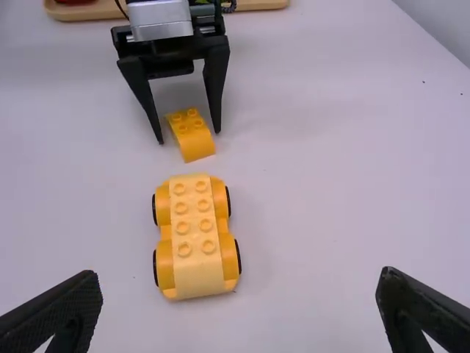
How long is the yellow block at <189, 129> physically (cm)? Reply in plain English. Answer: Taking its longest dimension, the yellow block at <189, 129> measures about 5.3 cm.
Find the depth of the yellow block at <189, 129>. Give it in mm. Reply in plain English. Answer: The depth of the yellow block at <189, 129> is 279 mm.
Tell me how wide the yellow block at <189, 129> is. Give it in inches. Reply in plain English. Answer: The width across the yellow block at <189, 129> works out to 1.2 in.
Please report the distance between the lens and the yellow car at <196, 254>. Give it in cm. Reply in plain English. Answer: Along the camera's viewing axis, the yellow car at <196, 254> is 18.9 cm out.
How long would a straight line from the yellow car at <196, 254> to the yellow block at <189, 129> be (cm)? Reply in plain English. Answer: In the real scene, the yellow car at <196, 254> and the yellow block at <189, 129> are separated by 13.4 cm, point to point.
